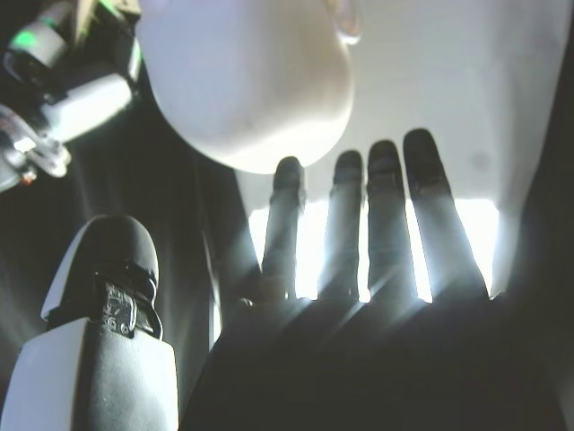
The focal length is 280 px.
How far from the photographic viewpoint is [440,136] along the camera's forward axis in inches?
19.46
